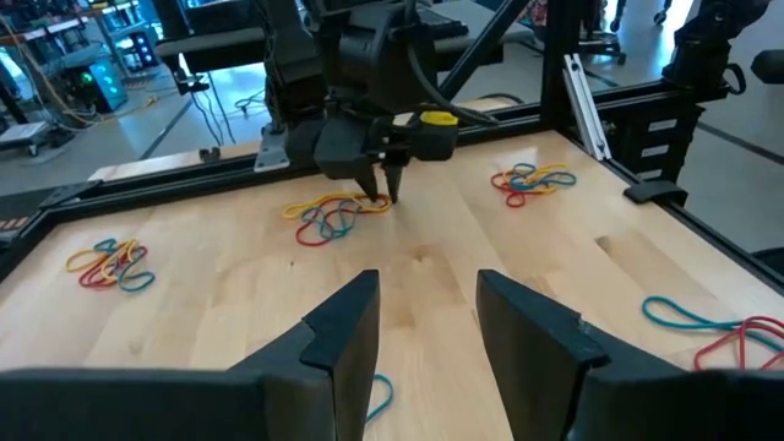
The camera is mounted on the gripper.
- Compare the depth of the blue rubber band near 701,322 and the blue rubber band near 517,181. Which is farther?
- The blue rubber band near 517,181.
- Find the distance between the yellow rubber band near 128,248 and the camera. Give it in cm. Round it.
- Approx. 46 cm.
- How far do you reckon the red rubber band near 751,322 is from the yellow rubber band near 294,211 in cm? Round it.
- Approx. 44 cm.
